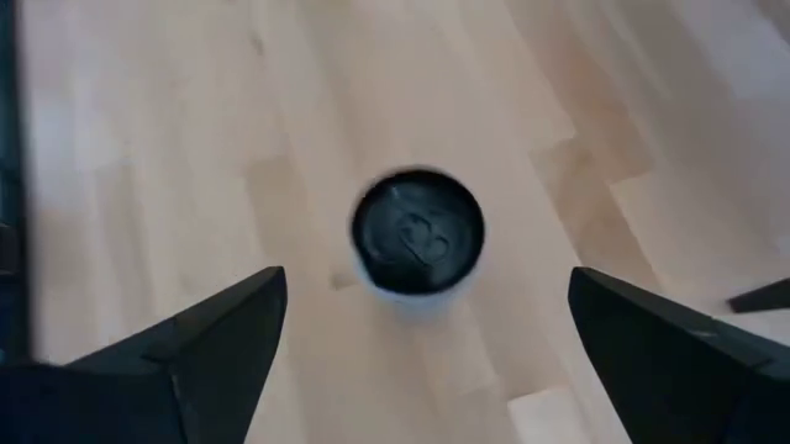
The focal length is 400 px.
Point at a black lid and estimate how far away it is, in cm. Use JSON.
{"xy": [417, 227], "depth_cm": 16.0}
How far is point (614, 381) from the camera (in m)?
0.091
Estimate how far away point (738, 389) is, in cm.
6.2
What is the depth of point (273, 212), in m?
0.334
